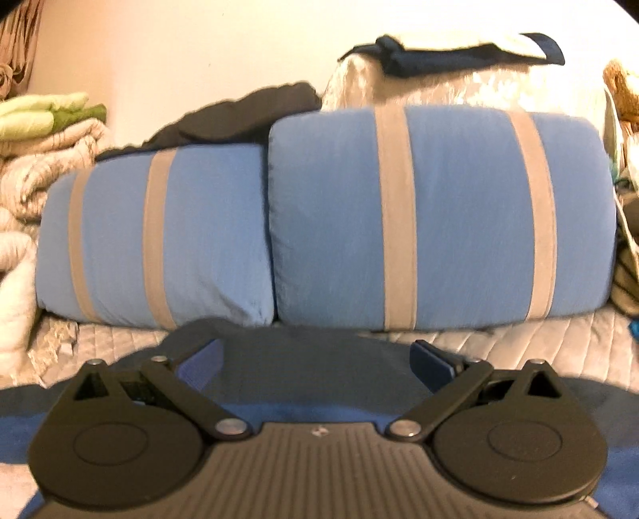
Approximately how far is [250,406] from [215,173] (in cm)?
33.2

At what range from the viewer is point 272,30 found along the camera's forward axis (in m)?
0.559

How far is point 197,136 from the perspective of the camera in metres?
0.420

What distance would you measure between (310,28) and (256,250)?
57.7 centimetres

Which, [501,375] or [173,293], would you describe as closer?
[501,375]

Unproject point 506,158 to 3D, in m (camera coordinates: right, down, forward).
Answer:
(0.253, -0.151, 0.320)

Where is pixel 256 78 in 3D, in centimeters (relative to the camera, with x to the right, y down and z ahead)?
(-15.0, -47.9, 61.8)

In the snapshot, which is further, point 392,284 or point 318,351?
point 392,284

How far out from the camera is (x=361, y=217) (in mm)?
366

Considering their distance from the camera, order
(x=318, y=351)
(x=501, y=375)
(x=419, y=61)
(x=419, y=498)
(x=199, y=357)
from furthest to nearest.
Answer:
(x=419, y=61)
(x=318, y=351)
(x=199, y=357)
(x=501, y=375)
(x=419, y=498)

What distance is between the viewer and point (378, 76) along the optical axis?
16.60 inches

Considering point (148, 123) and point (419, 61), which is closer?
point (419, 61)

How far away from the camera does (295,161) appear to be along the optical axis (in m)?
0.383

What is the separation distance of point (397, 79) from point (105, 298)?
0.632m

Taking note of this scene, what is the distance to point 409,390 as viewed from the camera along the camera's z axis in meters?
0.267

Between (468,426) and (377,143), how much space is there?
367 millimetres

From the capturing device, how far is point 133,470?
0.124 feet

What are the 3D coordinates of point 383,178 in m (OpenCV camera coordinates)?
(0.083, -0.117, 0.356)

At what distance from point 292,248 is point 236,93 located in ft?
1.688

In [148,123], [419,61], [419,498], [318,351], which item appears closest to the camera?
[419,498]

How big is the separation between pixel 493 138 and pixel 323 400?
38.2cm

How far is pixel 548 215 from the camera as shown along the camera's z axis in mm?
312

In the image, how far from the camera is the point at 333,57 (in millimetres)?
573
